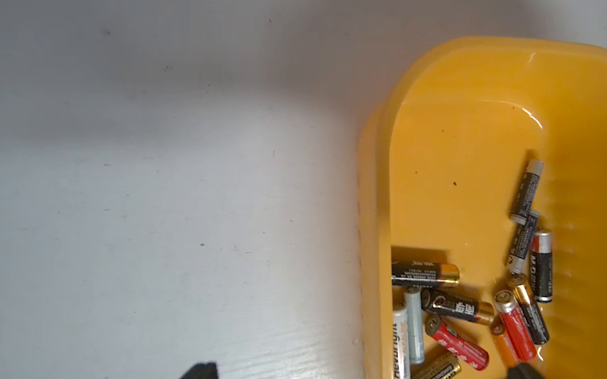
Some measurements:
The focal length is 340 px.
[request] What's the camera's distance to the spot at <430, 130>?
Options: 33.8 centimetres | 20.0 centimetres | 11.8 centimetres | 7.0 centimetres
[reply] 20.0 centimetres
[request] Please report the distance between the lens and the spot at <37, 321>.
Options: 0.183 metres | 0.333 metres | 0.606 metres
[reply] 0.183 metres
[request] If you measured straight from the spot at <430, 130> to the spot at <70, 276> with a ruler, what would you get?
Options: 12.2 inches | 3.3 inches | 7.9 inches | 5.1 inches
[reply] 7.9 inches
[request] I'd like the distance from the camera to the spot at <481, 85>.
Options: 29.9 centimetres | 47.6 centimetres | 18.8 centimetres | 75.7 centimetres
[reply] 18.8 centimetres
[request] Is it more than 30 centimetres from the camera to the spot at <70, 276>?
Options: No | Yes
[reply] No
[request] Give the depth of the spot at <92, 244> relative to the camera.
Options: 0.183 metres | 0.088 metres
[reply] 0.183 metres
